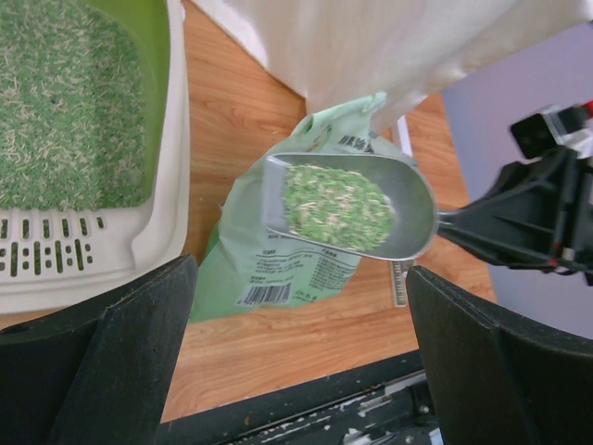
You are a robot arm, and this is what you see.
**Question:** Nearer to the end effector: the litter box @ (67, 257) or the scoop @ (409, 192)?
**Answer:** the scoop

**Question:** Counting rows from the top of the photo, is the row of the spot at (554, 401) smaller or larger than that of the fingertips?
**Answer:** larger

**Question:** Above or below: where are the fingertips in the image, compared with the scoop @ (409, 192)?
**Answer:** below

